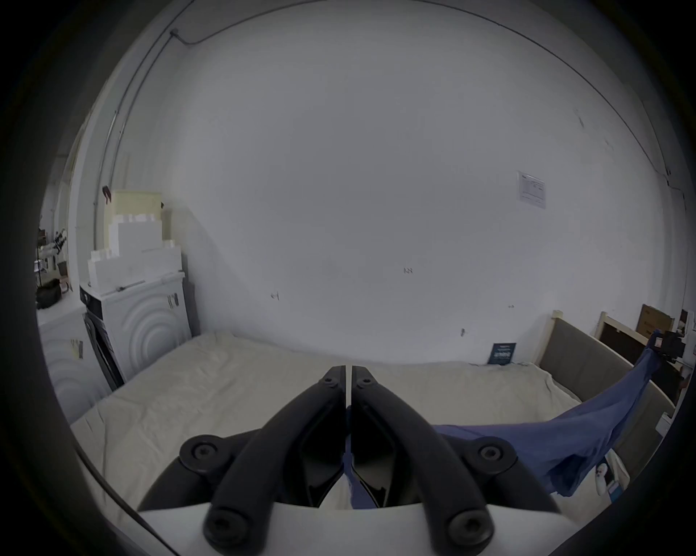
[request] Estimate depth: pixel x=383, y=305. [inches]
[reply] About 37.7 in
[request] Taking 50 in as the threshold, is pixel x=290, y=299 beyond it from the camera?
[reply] No
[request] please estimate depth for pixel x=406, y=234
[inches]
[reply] About 34.7 in
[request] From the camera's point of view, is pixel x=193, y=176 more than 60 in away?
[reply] No
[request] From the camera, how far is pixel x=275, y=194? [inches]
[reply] About 36.3 in
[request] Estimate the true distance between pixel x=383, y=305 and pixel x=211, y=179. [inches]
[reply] About 47.5 in
